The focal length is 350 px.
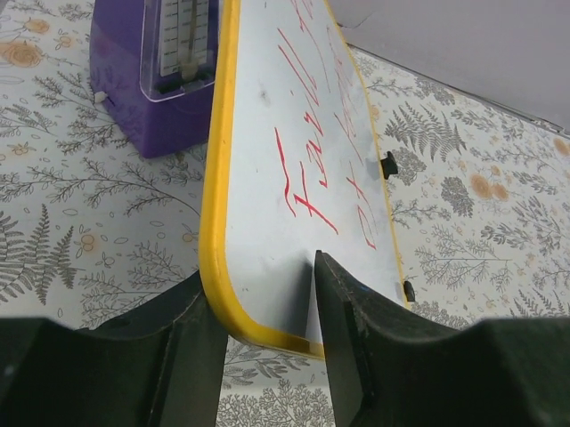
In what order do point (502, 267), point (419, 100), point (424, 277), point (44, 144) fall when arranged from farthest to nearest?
point (419, 100), point (502, 267), point (424, 277), point (44, 144)

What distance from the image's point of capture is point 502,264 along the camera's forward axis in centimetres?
45.6

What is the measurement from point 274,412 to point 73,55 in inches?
14.62

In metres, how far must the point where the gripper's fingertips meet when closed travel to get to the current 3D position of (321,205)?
0.051

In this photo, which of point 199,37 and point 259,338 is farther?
point 199,37

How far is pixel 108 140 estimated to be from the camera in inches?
12.31

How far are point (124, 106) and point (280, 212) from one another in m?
0.219

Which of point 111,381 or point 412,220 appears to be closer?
point 111,381

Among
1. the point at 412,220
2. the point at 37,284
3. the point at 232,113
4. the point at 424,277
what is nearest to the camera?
the point at 232,113

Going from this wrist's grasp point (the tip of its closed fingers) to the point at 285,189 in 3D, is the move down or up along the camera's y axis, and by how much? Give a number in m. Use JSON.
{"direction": "up", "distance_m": 0.030}

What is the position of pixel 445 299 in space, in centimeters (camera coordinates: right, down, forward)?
(19.1, 9.4, 39.5)

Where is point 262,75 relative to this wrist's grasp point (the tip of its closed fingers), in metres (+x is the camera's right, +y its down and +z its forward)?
(-0.006, -0.084, 0.014)

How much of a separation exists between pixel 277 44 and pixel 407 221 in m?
0.292

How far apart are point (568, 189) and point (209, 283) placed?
72.3 cm

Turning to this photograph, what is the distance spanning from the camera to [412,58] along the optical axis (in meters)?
0.563

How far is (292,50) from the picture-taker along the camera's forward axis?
21.2 cm

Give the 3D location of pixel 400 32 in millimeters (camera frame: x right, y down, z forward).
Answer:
(185, -279, 523)

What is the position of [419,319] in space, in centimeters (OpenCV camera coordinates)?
(3.1, 2.3, 7.7)

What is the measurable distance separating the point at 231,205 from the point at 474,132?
56.0cm

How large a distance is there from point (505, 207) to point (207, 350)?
0.543m

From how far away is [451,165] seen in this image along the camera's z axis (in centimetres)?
49.5

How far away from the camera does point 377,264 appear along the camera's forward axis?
0.862 feet

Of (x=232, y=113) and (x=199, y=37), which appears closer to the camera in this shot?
(x=232, y=113)

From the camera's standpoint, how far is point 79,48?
0.337 metres

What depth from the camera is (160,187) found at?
0.315m

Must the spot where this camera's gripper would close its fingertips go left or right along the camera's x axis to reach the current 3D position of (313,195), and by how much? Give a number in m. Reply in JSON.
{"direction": "right", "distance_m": 0.020}

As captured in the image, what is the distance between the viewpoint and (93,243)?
27.5 centimetres
